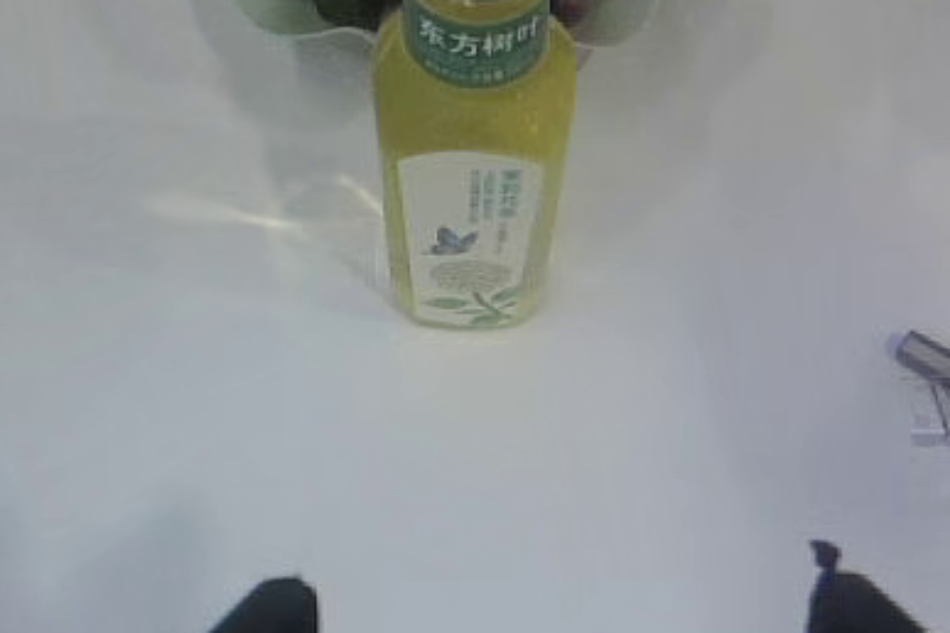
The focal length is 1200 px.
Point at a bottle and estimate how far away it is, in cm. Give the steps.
Pixel: (475, 65)
Opposite edges: (374, 74), (575, 74)
Size in the image = 575 - 374 = 201 px
Real size: about 5.9 cm
Depth = focal length * real size / size in the image = 1200 * 5.9 / 201 = 35.2 cm
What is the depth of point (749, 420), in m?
0.463
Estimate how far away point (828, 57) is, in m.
0.538
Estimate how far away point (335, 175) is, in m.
0.494
